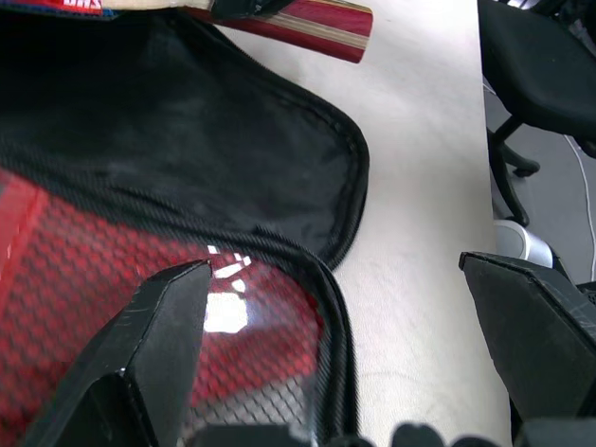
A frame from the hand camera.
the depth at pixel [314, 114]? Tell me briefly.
The depth of pixel [314, 114] is 0.214 metres.
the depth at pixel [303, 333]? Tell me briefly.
The depth of pixel [303, 333] is 0.141 metres.
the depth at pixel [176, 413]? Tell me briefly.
The depth of pixel [176, 413] is 0.075 metres.
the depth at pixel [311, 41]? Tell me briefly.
The depth of pixel [311, 41] is 0.185 metres.
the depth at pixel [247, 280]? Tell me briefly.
The depth of pixel [247, 280] is 0.139 metres.
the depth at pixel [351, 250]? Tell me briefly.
The depth of pixel [351, 250] is 0.178 metres.
